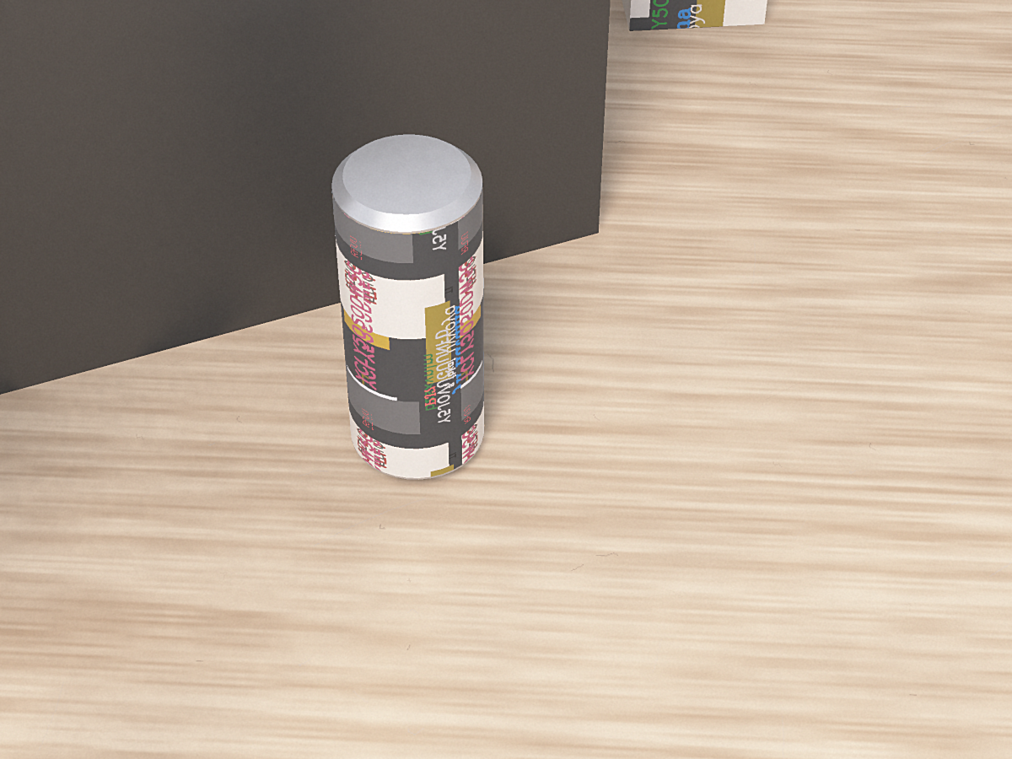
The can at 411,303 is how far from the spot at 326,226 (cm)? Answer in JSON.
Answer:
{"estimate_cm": 12.4}
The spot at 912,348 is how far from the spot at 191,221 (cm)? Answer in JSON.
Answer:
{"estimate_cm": 30.3}
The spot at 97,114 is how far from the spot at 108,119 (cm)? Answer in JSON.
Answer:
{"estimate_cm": 0.5}
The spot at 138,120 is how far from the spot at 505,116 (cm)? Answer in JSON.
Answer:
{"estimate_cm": 15.5}
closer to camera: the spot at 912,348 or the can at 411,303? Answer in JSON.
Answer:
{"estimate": "can at 411,303"}
